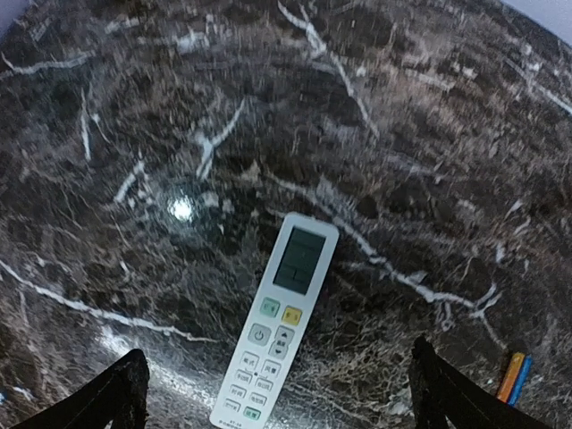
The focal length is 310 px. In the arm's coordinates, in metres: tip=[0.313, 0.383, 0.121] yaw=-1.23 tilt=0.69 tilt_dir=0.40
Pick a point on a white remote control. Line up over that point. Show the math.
White remote control: pixel (295, 273)
Where the gripper would land: (286, 333)
Gap right in the picture ≈ 0.005 m
Gap up in the picture ≈ 0.038 m
Picture right, in the arm's axes = (cos(yaw), sin(yaw)) = (cos(-1.23), sin(-1.23)) = (0.334, -0.942)
Picture up, in the arm's axes = (-sin(yaw), cos(yaw)) = (0.942, 0.334)
Move = gap right · picture right + gap up · picture up = 0.005 · (0.334, -0.942) + 0.038 · (0.942, 0.334) = (0.037, 0.008) m
Target = tip + move = (0.313, 0.383) + (0.037, 0.008) = (0.350, 0.391) m
Distance to move = √(0.037² + 0.008²) = 0.038 m
Lined up before the move (within 0.02 m)? 0.038 ≥ 0.02, so no
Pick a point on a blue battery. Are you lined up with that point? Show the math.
Blue battery: pixel (517, 389)
Where the gripper would land: (286, 333)
Gap right in the picture ≈ 0.183 m
Gap up in the picture ≈ -0.066 m
Picture right, in the arm's axes = (cos(yaw), sin(yaw)) = (cos(-1.23), sin(-1.23)) = (0.334, -0.942)
Picture up, in the arm's axes = (-sin(yaw), cos(yaw)) = (0.942, 0.334)
Move = gap right · picture right + gap up · picture up = 0.183 · (0.334, -0.942) + (-0.066) · (0.942, 0.334) = (-0.001, -0.194) m
Target = tip + move = (0.313, 0.383) + (-0.001, -0.194) = (0.312, 0.189) m
Distance to move = √((-0.001)² + (-0.194)²) = 0.194 m
Lined up (within 0.02 m)? 0.194 ≥ 0.02, so no
